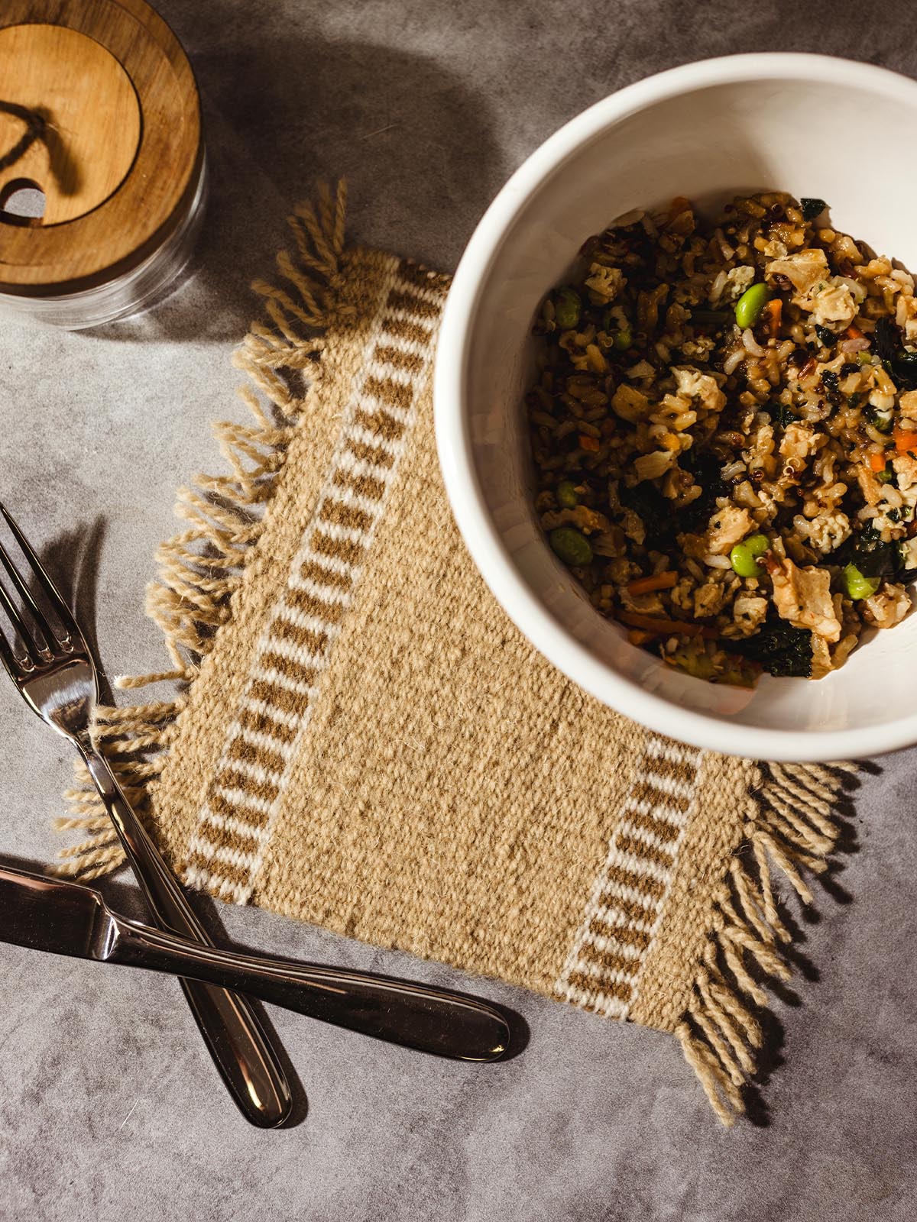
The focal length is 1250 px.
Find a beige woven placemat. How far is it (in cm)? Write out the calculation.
Pixel: (428, 712)
Opposite edges: (223, 425), (737, 1107)
Span in pixels = √((737 − 223)² + (1107 − 425)²) = 854 px
Actual span ≈ 24.7 cm
Distance = focal length × actual span ÷ span in pixels = 1250 × 24.7 ÷ 854 = 36.2 cm
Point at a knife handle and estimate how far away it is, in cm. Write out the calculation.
Pixel: (329, 994)
Opposite edges: (113, 939), (509, 1042)
Span in pixels = √((509 − 113)² + (1042 − 939)²) = 409 px
Actual span ≈ 11.8 cm
Distance = focal length × actual span ÷ span in pixels = 1250 × 11.8 ÷ 409 = 36.1 cm
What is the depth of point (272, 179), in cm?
36.6
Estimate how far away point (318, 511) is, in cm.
36.1
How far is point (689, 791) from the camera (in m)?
0.362
